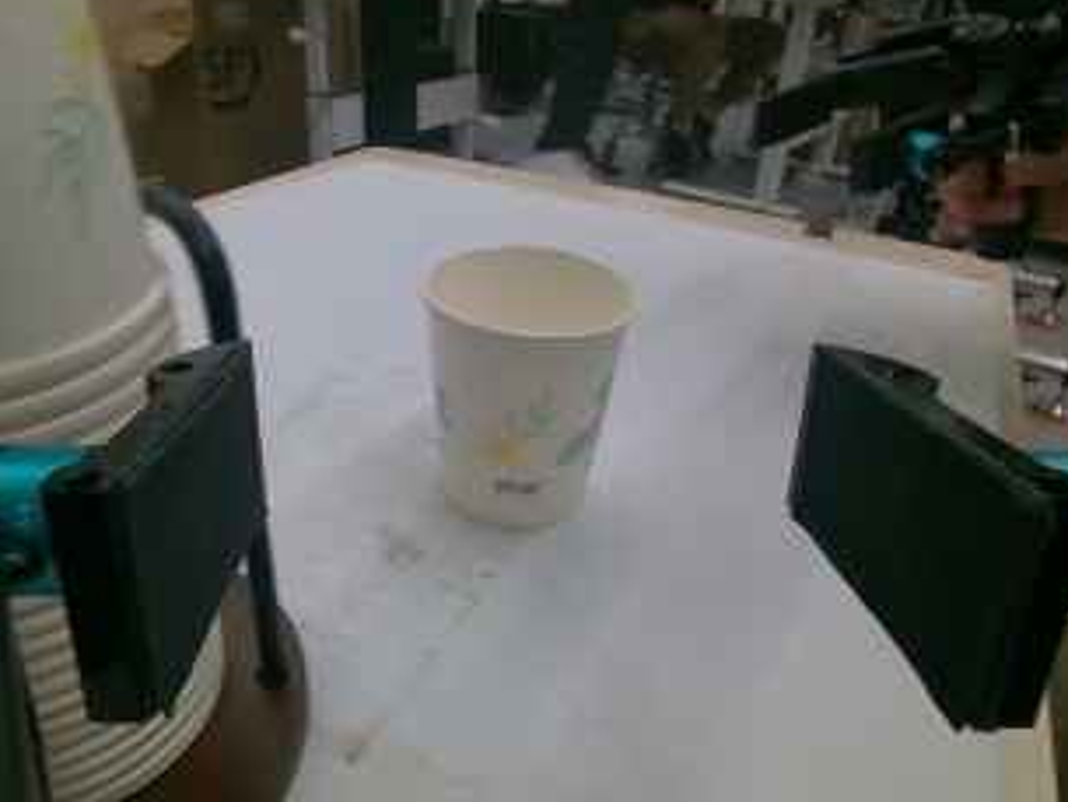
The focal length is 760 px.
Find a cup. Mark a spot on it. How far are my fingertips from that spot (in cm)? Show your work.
Where the fingertips would meet: pixel (524, 431), depth ≈ 11.4 cm
Cup: pixel (526, 302), depth ≈ 28.0 cm
Ahead = object depth - fingertip depth = 28.0 - 11.4 = 16.6 cm
Right of the fingertips ≈ 1.5 cm
Down from the fingertips ≈ -3.6 cm
Total distance = sqrt(ahead^2 + right^2 + down^2) = sqrt(16.6^2 + 1.5^2 + (-3.6)^2) = 17.1 cm
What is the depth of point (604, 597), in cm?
24.1
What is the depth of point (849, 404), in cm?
9.3
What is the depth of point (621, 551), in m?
0.260
